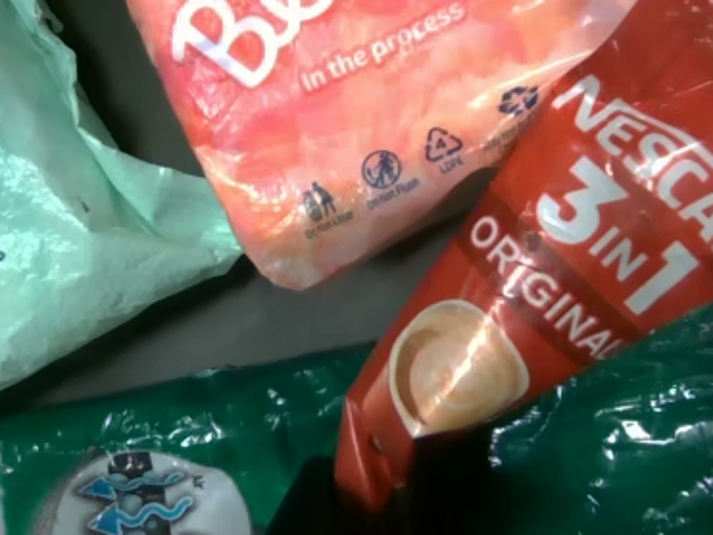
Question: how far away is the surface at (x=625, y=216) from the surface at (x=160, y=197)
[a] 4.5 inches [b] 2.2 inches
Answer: [b] 2.2 inches

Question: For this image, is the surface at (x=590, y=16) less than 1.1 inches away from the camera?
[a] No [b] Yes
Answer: [a] No

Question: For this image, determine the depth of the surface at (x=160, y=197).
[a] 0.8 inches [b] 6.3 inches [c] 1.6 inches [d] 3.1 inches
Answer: [d] 3.1 inches

